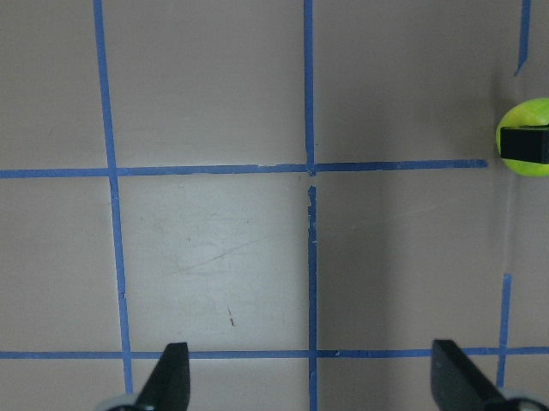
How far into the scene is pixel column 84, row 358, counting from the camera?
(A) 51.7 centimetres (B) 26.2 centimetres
(A) 51.7 centimetres
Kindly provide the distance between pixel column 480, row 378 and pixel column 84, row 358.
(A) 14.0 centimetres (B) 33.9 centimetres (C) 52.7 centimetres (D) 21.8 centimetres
(C) 52.7 centimetres
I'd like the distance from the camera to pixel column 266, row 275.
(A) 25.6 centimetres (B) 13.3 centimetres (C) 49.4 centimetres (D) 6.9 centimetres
(C) 49.4 centimetres
